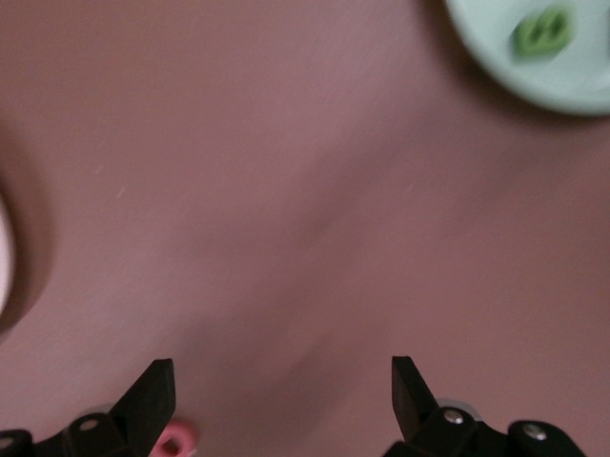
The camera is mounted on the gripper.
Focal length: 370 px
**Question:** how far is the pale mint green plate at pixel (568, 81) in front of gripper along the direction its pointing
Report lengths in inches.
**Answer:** Roughly 3.1 inches.

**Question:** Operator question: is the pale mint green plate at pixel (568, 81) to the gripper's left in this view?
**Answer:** No.

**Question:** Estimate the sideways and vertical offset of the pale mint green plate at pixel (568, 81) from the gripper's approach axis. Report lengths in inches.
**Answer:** 6.9 inches to the right; 5.7 inches up.

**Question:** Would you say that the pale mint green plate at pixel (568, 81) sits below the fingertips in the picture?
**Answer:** No.

